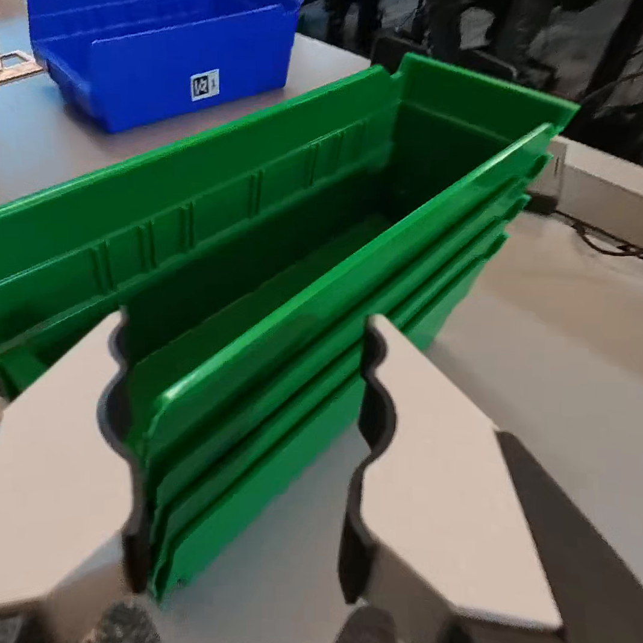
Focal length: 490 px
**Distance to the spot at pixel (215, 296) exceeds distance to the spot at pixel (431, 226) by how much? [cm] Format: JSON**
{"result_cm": 6.6}

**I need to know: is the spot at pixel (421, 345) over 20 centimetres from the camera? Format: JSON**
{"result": true}

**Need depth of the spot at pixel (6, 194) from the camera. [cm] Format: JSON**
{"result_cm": 46.6}

